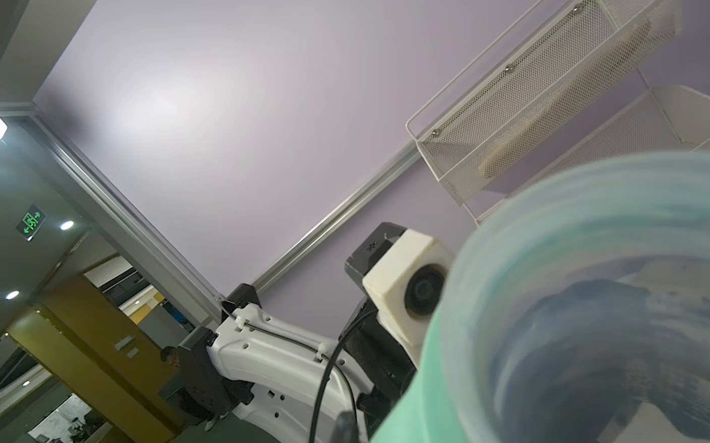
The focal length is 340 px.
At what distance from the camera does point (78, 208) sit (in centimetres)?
73.6

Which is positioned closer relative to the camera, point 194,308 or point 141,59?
point 141,59

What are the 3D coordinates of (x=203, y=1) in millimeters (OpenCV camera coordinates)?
(-250, -341, 593)

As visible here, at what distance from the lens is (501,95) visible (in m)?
0.532

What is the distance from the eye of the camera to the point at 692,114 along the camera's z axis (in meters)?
0.447

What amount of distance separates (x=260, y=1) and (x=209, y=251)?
45.0cm

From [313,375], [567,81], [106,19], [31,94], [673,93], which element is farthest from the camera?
[31,94]

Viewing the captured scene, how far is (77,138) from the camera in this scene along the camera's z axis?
0.714 meters

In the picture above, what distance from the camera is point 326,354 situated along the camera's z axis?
314 millimetres

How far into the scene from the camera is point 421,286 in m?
0.124

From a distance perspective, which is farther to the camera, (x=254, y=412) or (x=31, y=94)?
(x=31, y=94)

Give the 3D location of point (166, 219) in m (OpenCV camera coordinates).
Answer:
(-0.389, -0.002, 0.729)

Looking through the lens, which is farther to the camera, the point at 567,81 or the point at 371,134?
the point at 371,134

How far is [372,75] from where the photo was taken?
580mm

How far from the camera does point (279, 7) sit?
57.6 centimetres

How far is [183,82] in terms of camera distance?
25.17 inches

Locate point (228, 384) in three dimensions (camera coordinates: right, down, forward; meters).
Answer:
(-0.139, 0.170, 0.379)

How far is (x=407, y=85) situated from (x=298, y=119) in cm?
19.9

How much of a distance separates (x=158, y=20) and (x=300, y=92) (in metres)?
0.266

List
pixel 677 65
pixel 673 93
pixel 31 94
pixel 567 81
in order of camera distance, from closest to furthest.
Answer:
pixel 567 81 → pixel 673 93 → pixel 677 65 → pixel 31 94

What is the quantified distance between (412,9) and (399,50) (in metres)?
0.056

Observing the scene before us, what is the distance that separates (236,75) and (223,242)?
0.305 metres

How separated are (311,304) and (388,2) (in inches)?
21.01
